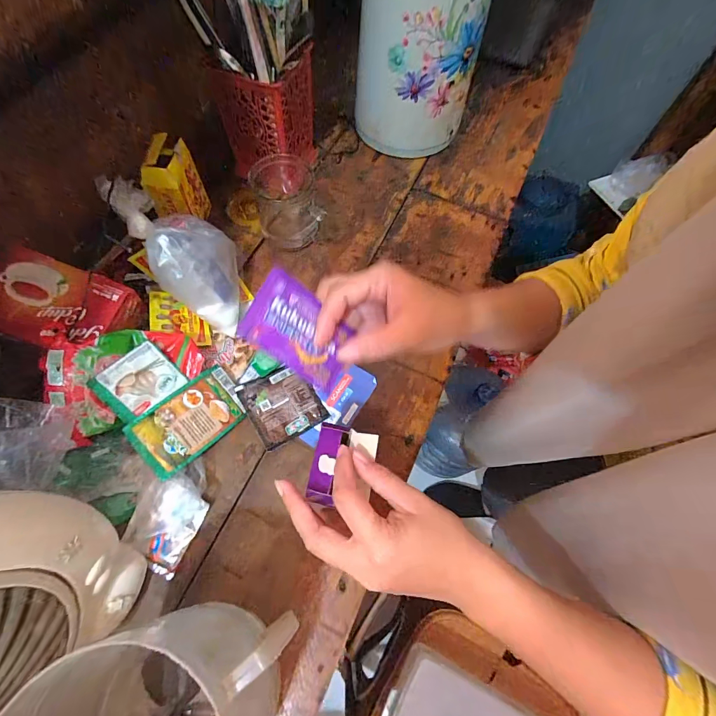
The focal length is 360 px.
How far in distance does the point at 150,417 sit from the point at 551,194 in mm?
1212

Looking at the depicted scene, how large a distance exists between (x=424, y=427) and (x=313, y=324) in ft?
0.639

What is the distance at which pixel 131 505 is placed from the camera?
337mm

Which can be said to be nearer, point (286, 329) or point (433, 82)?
point (286, 329)

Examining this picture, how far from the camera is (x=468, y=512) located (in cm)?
112.6

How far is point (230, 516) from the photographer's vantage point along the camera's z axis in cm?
33.8

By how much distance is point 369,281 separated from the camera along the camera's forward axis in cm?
24.8

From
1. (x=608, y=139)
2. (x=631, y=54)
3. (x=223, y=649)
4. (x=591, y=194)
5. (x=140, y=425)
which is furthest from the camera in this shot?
(x=591, y=194)

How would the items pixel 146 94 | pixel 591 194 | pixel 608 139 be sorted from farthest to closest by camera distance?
pixel 591 194
pixel 608 139
pixel 146 94

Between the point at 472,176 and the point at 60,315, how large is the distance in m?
0.541

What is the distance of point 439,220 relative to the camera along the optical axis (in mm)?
493

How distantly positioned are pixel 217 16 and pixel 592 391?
52.1cm

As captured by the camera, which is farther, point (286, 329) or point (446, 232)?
point (446, 232)

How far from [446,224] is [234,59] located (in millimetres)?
317

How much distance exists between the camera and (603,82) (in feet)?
2.892

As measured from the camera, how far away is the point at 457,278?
457 millimetres

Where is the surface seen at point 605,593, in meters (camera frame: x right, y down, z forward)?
(0.191, 0.181, 0.283)

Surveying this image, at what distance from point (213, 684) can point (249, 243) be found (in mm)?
434

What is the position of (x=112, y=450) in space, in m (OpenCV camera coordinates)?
(-0.232, 0.087, 0.332)

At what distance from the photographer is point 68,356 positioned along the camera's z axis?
30.6 centimetres

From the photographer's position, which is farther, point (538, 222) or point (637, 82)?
point (538, 222)

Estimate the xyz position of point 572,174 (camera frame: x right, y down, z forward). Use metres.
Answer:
(0.614, -0.529, 1.043)

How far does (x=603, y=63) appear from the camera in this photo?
2.796 ft
